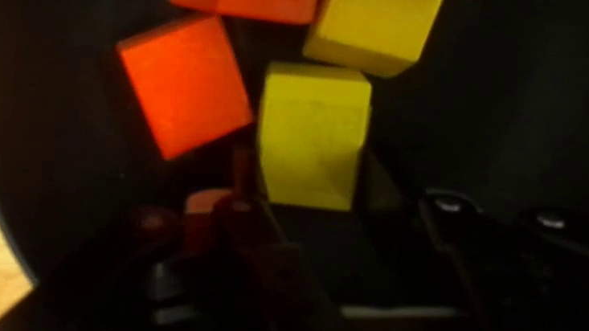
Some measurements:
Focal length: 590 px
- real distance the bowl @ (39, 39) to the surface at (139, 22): 2.9 centimetres
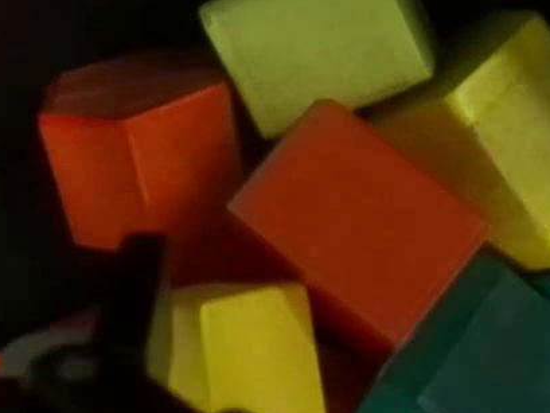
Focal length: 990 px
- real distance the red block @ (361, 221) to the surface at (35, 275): 7.3 centimetres
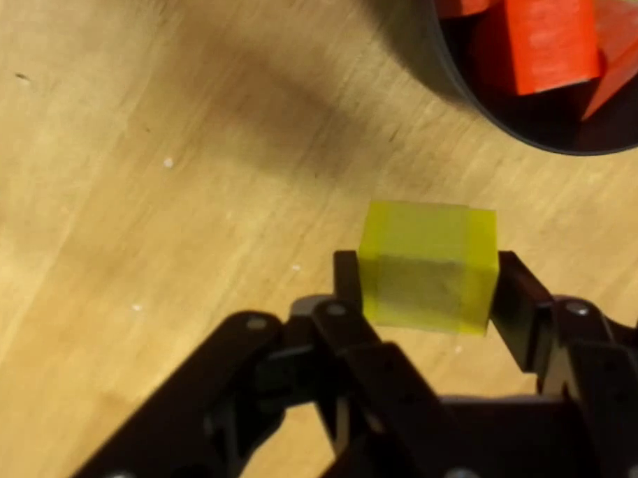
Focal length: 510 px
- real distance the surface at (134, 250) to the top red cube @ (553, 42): 22.0 centimetres
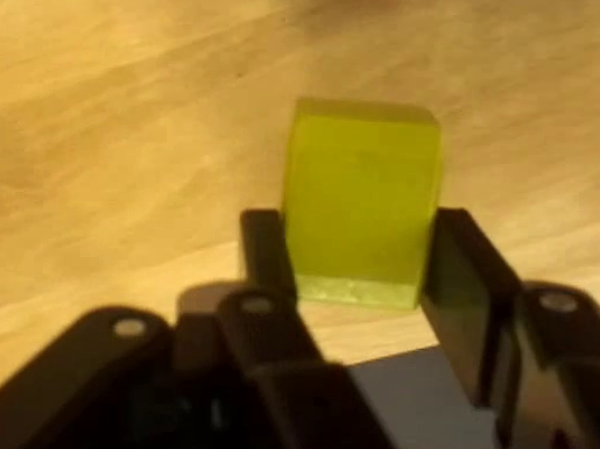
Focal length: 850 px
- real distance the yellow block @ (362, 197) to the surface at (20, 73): 15.5 centimetres
